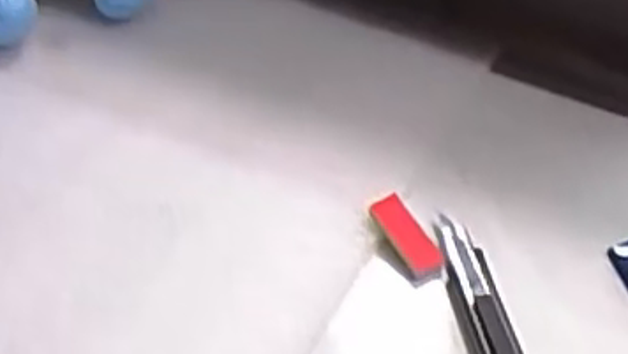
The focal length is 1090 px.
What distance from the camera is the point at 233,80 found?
0.483 m

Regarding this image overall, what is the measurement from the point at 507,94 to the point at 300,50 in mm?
96

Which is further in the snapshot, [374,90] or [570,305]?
[374,90]

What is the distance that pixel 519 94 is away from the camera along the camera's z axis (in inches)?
19.19

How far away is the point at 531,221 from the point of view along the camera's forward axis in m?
0.438

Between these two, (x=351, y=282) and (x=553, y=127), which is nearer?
(x=351, y=282)

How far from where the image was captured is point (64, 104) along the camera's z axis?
1.524 ft

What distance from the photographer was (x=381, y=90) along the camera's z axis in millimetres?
484

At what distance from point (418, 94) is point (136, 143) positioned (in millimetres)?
125

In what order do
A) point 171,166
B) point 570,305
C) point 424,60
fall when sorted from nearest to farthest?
point 570,305, point 171,166, point 424,60

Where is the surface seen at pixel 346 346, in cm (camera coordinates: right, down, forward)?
(1.2, 6.1, 39.6)

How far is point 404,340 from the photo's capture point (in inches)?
15.59

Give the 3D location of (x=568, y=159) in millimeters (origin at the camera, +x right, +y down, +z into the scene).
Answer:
(109, -8, 464)

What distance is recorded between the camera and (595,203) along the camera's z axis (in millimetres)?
442

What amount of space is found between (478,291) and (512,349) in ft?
0.089

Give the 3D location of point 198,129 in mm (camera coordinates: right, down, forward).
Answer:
(-48, -20, 462)

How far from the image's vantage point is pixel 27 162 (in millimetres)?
440

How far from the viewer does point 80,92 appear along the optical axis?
1.540 feet

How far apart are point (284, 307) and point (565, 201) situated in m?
0.126

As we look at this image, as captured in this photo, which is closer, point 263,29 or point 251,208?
point 251,208

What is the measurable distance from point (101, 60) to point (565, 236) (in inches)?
8.35

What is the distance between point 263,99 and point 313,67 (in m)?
0.030

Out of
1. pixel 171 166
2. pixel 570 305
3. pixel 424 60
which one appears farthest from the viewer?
pixel 424 60
